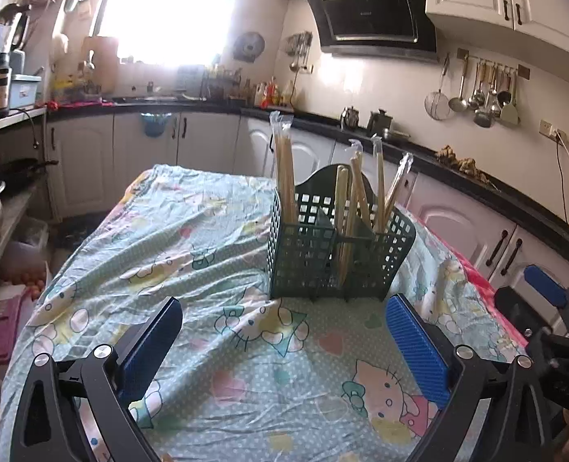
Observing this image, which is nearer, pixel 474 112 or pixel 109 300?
pixel 109 300

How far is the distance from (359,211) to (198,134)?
139.5 centimetres

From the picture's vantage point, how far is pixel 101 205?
48.09 inches

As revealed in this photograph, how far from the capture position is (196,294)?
282mm

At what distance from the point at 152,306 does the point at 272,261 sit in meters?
0.15

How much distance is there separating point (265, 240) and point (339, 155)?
2.378 feet

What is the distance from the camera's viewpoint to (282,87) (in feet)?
6.21

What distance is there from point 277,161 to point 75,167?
54.72 inches

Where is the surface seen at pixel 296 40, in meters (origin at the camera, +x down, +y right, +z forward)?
(-1.652, 0.108, 1.722)

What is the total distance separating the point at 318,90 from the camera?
1687 millimetres

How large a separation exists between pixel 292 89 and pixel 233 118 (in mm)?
636

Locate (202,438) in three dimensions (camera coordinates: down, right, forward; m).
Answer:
(0.162, -0.063, 0.137)

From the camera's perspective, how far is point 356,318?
29.6 centimetres

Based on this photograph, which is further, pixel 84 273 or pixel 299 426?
pixel 84 273

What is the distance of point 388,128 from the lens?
125.7 centimetres

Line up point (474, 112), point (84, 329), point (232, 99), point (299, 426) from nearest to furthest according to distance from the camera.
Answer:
point (299, 426), point (84, 329), point (474, 112), point (232, 99)

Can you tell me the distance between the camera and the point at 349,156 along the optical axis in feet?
3.18

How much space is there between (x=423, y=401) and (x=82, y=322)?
376mm

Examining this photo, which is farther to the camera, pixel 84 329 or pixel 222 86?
pixel 222 86

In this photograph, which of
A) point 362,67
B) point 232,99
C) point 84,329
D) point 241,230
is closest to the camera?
point 84,329

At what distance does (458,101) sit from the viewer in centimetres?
94.1

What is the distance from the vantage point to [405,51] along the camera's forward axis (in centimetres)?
102.4

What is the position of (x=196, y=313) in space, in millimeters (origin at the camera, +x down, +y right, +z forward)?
(91, -97, 256)
